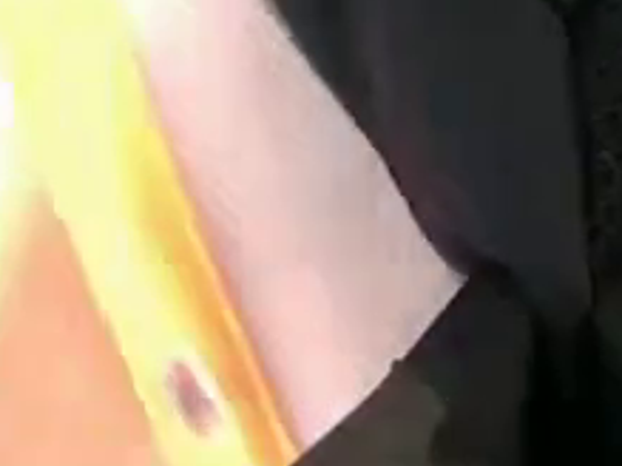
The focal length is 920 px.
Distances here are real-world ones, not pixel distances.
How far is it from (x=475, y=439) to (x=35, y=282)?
157 mm

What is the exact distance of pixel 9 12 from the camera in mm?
207

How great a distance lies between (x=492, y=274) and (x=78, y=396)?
130mm

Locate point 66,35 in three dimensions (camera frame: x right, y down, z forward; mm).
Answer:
(-51, -43, 205)

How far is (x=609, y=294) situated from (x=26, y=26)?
0.157 metres

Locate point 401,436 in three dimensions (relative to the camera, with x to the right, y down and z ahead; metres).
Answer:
(0.006, 0.014, 0.065)

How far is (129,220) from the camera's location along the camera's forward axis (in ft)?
0.662

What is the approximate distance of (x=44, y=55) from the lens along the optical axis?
205 mm

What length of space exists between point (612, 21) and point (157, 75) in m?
0.098

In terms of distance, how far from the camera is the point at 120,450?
202 millimetres

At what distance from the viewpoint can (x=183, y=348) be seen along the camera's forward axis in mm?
200

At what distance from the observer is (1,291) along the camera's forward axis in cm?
20.6

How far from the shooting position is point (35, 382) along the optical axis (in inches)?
8.07

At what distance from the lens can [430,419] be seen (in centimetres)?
6.6
